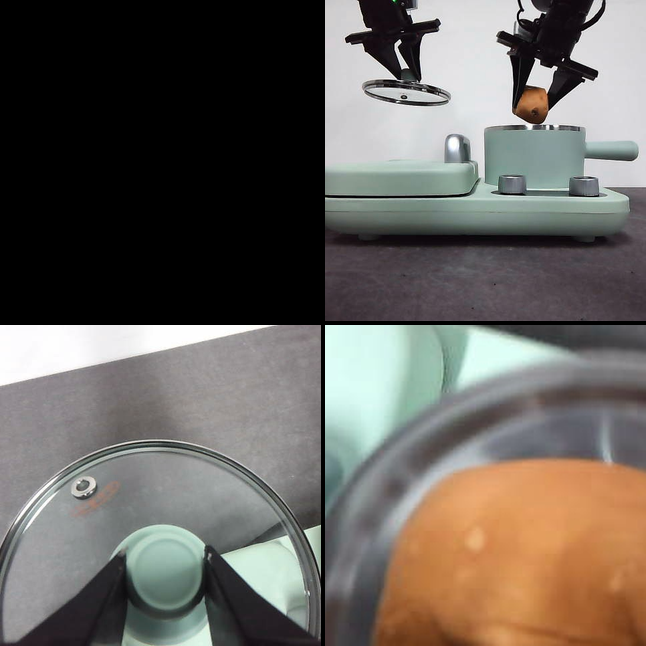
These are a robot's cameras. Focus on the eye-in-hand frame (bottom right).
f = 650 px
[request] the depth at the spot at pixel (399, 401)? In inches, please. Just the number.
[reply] 8.3
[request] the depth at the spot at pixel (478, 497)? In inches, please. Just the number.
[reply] 3.4
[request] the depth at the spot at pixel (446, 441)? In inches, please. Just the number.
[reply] 6.8
